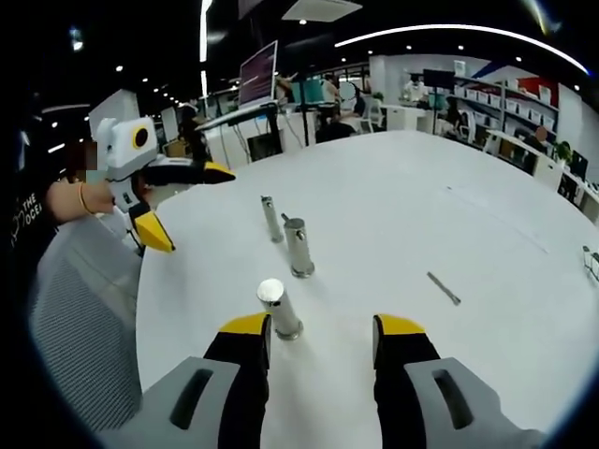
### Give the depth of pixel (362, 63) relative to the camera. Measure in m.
It's about 4.154 m away.

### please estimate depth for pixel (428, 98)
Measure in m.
The camera is 2.869 m from pixel (428, 98).

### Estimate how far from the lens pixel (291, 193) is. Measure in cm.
37.4 cm or so.

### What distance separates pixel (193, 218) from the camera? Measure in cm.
Somewhere near 34.8 cm.

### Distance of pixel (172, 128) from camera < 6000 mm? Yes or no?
yes

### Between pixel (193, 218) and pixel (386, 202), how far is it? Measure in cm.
It comes to 36.5 cm.

